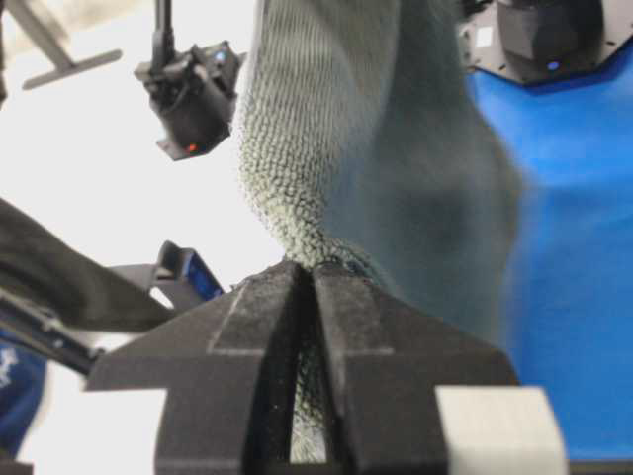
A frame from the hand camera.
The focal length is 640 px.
> Camera distance of the point at (164, 229), in centimetres?
about 82.6 cm
> Can you tell me which is farther away, the point at (611, 163) or the point at (37, 142)?
the point at (37, 142)
> Distance of the point at (54, 129) from the lens, in centimetres?
about 107.1 cm
> How far apart are the point at (164, 229) and the point at (54, 129) in real space, point to point, in centimetres?
about 38.4 cm
> Farther one, the point at (162, 232) or the point at (616, 80)?
the point at (162, 232)
> What's the distance to the point at (560, 273) from the camera position, in centimetres?
about 59.8 cm
